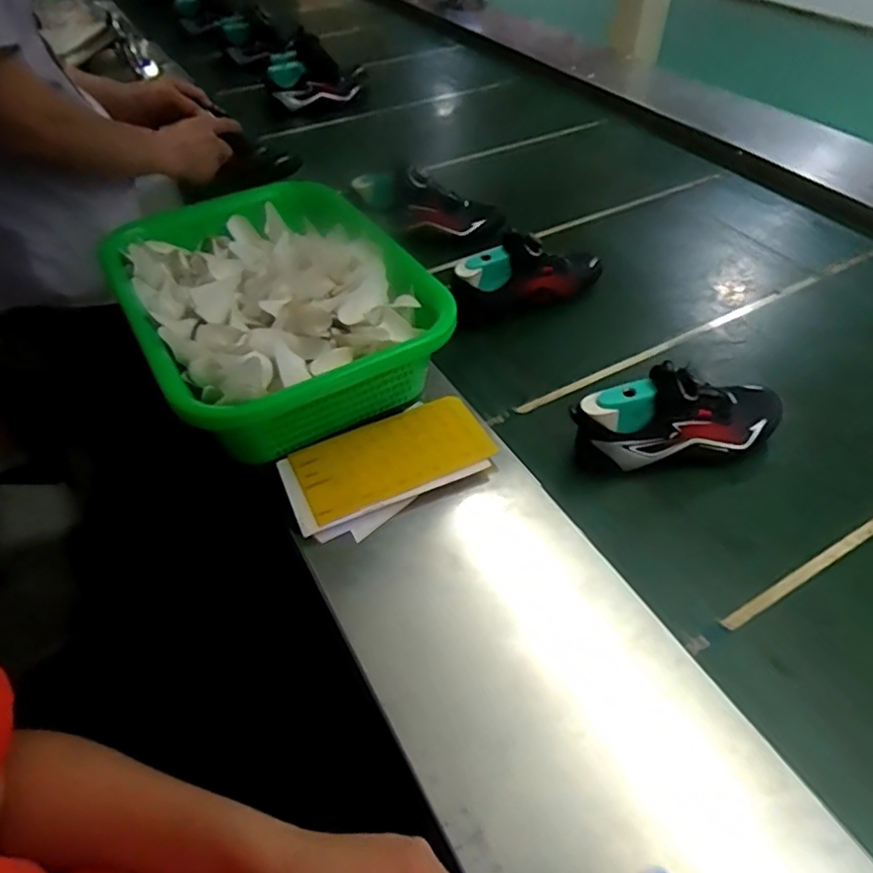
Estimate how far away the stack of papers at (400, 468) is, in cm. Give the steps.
Endpoints: (292, 510), (489, 433)
Real size ~ 21.4 cm
Apparent size = sqrt((489 - 292)**2 + (510 - 433)**2) = 212 px
Focal length ~ 610 px
Distance = focal length * real size / apparent size = 610 * 21.4 / 212 = 61.6 cm
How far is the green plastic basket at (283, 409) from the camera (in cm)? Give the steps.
Endpoints: (164, 397), (442, 283)
Real size ~ 34.5 cm
Apparent size = sqrt((442 - 164)**2 + (397 - 283)**2) = 300 px
Distance = focal length * real size / apparent size = 610 * 34.5 / 300 = 70.2 cm
